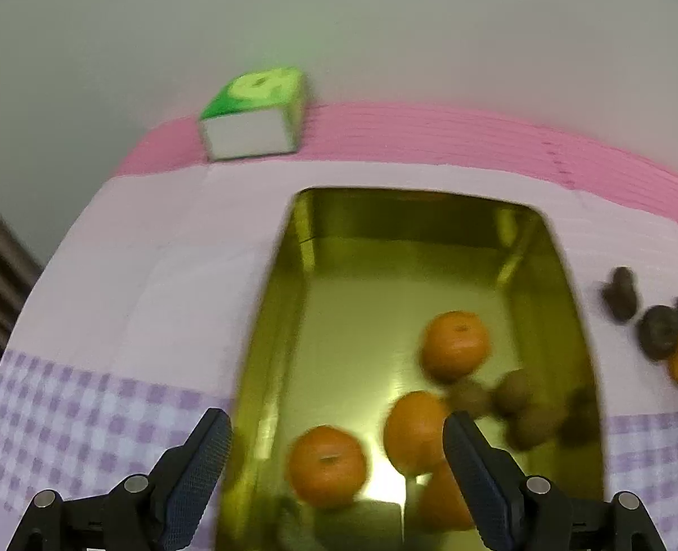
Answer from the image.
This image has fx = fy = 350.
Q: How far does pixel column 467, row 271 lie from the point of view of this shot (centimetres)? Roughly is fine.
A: Around 24 cm
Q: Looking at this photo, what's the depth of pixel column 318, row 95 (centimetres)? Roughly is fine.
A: Around 42 cm
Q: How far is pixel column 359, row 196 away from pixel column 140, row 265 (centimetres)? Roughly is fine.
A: Around 19 cm
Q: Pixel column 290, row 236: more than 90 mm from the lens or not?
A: Yes
